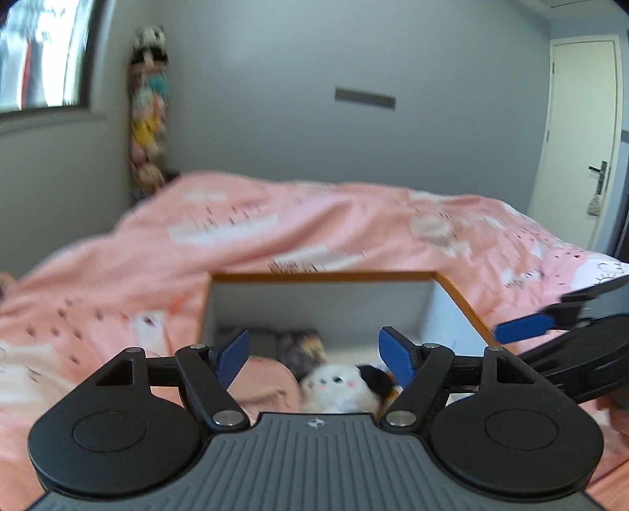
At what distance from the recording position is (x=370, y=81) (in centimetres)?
172.4

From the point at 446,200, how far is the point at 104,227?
1920mm

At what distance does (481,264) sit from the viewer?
646mm

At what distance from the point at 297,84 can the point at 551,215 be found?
2275 mm

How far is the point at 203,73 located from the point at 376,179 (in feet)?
4.818

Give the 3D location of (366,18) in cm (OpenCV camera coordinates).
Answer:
(36.0, -172.2, 151.0)

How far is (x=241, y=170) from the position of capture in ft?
6.426

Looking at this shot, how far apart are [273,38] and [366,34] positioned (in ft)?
2.130

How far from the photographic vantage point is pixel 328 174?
1.996 meters

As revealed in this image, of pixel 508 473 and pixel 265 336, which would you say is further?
pixel 265 336

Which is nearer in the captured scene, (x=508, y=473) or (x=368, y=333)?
(x=508, y=473)

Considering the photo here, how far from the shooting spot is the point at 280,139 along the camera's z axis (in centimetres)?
188.2

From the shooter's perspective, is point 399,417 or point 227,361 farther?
point 227,361

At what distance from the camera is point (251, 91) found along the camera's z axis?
1.723 meters

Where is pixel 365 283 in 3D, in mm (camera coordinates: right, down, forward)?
(62, 26, 364)

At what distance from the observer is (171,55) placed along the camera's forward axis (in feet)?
5.037

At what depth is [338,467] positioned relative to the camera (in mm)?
47

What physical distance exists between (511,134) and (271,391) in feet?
8.490

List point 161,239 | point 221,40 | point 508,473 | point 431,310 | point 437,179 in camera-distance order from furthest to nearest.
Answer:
point 437,179 → point 221,40 → point 161,239 → point 431,310 → point 508,473

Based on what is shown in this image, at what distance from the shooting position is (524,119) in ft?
5.846

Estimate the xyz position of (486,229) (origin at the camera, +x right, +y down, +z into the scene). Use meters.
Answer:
(0.627, -0.123, 0.939)

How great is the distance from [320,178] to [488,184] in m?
1.378

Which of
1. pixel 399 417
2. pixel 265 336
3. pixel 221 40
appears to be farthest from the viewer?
pixel 221 40
